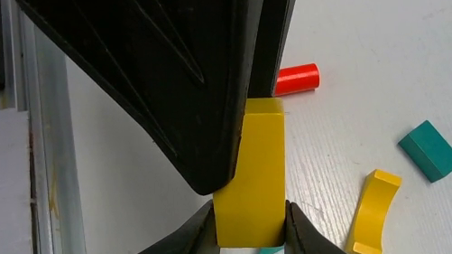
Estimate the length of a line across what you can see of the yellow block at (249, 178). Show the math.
Real span ≈ 5.3 cm
Opposite edges: (249, 99), (249, 247)
Span in pixels = 247 - 99 = 148 px
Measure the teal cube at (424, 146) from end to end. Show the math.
Real span ≈ 4.8 cm
Opposite edges: (412, 131), (448, 173)
Span in pixels = sqrt((448 - 412)^2 + (173 - 131)^2) = 55 px
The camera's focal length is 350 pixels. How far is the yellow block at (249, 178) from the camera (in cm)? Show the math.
Depth = focal length * real span / span in pixels = 350 * 5.3 / 148 = 12.5 cm
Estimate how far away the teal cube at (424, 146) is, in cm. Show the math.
Depth = focal length * real span / span in pixels = 350 * 4.8 / 55 = 30.5 cm
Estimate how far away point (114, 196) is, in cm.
31.7
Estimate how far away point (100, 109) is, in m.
0.34
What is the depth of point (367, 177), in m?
0.33
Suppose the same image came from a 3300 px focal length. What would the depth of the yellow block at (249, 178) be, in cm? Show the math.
Depth = focal length * real span / span in pixels = 3300 * 5.3 / 148 = 118.2 cm
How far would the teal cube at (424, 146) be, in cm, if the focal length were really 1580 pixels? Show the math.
Depth = focal length * real span / span in pixels = 1580 * 4.8 / 55 = 137.9 cm
